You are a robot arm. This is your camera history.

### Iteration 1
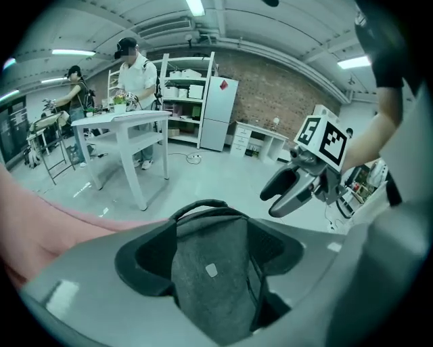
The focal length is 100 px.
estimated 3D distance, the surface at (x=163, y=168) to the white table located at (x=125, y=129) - 1.004 m
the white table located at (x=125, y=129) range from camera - 0.451 m

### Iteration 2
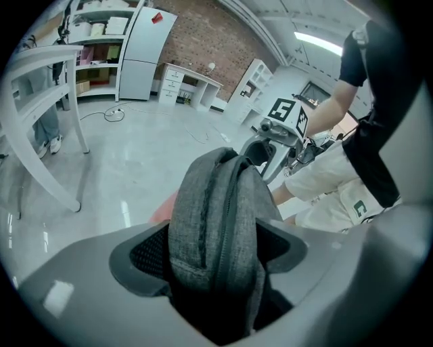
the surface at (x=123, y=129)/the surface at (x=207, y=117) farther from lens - the surface at (x=207, y=117)
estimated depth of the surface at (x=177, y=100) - 1.961 m
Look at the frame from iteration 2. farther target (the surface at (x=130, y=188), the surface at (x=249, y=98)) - the surface at (x=249, y=98)
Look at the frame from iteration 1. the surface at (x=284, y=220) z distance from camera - 0.960 m
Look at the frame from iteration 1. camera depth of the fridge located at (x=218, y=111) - 1.852 m
